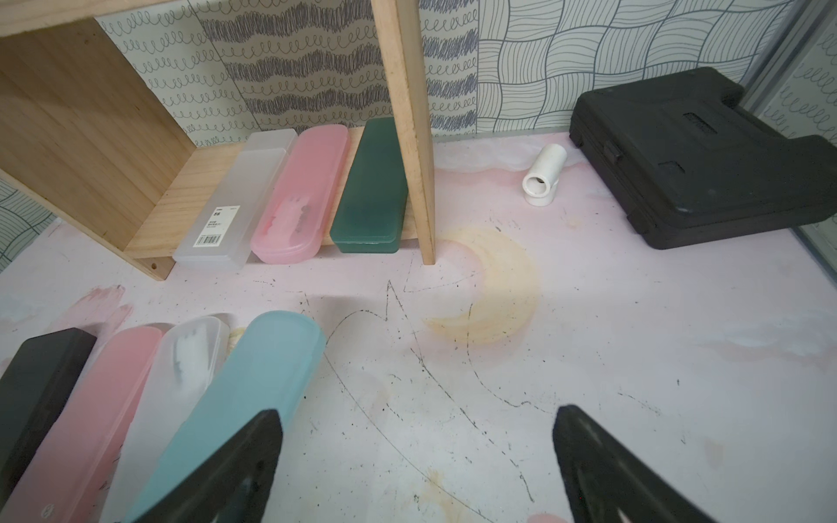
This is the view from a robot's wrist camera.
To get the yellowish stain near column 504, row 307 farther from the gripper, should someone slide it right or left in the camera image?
right
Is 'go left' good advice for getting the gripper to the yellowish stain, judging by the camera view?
no
